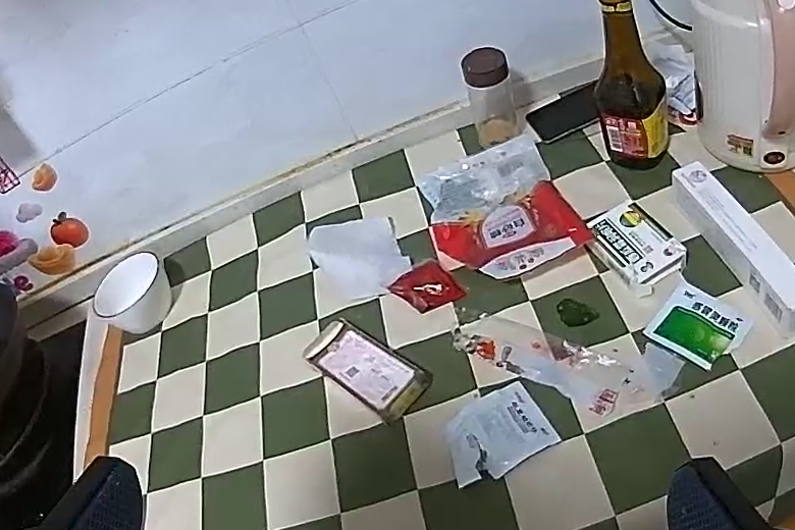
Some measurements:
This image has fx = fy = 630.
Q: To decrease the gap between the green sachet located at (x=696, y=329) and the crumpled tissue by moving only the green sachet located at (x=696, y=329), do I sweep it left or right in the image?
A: left
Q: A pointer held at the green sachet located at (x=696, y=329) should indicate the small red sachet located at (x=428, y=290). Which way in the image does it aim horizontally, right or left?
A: left
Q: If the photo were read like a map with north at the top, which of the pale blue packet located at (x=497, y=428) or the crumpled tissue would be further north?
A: the crumpled tissue
